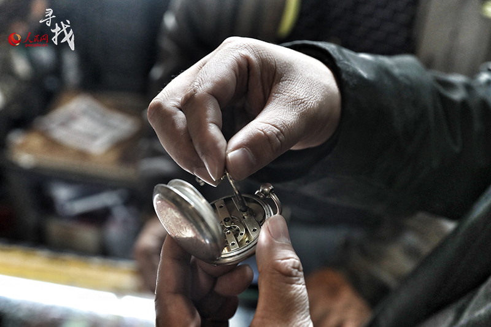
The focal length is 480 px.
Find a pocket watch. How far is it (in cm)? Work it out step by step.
Location: (213, 220)
Opposite edges: (156, 211), (280, 213)
Apparent size = sqrt((280 - 156)^2 + (213 - 211)^2) = 124 px
Actual size ≈ 7.2 cm
Distance = focal length * actual size / apparent size = 480 * 7.2 / 124 = 27.9 cm
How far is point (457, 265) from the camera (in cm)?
37.3
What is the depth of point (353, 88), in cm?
35.9
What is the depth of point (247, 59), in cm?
30.0
